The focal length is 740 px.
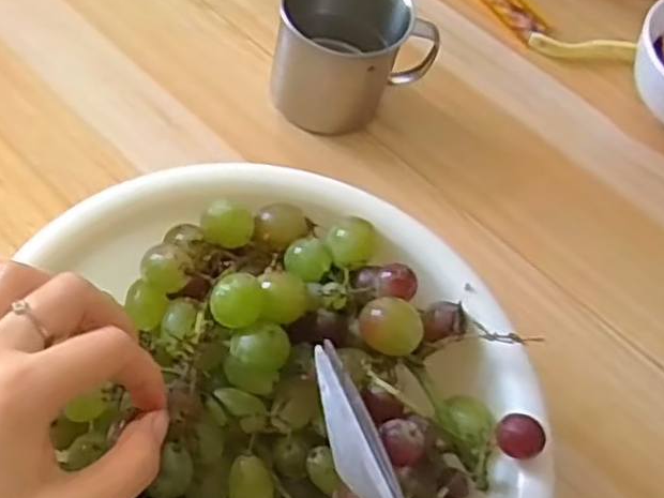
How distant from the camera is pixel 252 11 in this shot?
502mm

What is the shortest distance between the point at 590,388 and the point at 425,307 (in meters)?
0.136

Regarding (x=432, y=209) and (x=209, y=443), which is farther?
(x=432, y=209)

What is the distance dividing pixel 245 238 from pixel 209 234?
0.055 ft

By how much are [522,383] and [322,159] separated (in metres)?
0.198

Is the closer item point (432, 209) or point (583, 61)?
point (432, 209)

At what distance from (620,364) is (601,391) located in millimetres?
20

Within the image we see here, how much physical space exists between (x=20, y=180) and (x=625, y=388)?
0.346 metres

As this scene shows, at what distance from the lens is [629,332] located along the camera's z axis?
43.2 cm

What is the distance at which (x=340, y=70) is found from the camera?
0.430 m

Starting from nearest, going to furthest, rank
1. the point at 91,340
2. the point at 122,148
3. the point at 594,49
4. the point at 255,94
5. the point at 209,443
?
the point at 91,340
the point at 209,443
the point at 122,148
the point at 255,94
the point at 594,49

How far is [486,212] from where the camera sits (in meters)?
0.455

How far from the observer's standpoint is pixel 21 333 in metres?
0.235

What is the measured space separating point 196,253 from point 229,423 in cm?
7.6

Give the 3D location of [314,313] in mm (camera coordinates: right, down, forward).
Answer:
(-8, 27, 317)

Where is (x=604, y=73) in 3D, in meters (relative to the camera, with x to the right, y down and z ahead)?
(0.175, -0.114, 0.528)

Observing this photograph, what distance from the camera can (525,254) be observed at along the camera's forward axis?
0.447 metres

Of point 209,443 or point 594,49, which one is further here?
point 594,49

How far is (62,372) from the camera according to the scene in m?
0.228

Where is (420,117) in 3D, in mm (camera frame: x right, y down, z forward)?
(52, -81, 477)

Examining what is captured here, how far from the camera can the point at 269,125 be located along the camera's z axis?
45.9cm

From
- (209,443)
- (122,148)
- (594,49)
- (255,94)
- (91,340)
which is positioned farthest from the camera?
(594,49)

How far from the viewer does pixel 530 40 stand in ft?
1.751
